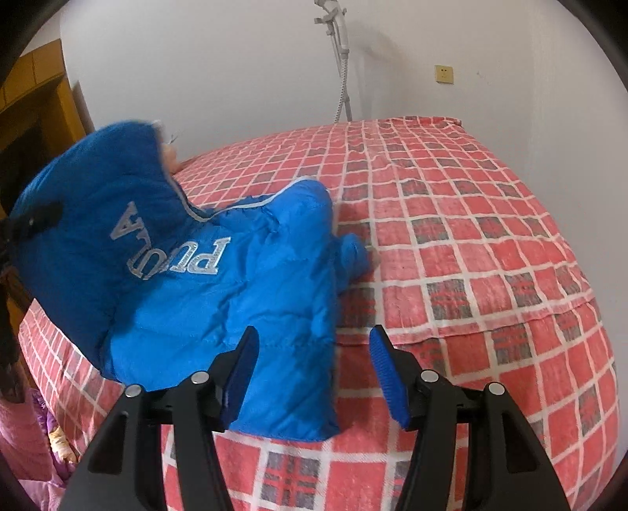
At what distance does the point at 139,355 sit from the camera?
0.16 metres

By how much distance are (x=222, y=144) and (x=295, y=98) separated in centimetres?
50.6

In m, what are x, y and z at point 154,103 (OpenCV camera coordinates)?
(-0.982, -1.010, 0.982)

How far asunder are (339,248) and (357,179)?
0.20 metres

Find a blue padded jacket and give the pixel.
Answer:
[220,283]

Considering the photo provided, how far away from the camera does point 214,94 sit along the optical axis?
0.96 meters

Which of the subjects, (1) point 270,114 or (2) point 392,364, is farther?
(1) point 270,114

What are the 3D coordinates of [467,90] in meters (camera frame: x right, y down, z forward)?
(0.734, -0.842, 0.732)

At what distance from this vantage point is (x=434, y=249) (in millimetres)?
244

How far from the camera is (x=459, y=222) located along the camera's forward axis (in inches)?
10.45

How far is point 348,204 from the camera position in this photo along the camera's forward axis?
0.34 metres

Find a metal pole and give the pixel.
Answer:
(342,59)

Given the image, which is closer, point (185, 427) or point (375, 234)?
point (185, 427)

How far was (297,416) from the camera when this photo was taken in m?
0.13

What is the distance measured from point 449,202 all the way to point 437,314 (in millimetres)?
192

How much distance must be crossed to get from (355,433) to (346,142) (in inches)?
22.81

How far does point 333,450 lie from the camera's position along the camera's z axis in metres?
0.14

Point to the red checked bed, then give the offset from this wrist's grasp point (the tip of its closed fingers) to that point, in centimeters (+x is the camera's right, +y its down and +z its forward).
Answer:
(471, 244), offset (18.3, -6.3, 10.8)

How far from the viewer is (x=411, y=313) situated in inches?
7.88

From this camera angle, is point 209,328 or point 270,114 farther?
point 270,114
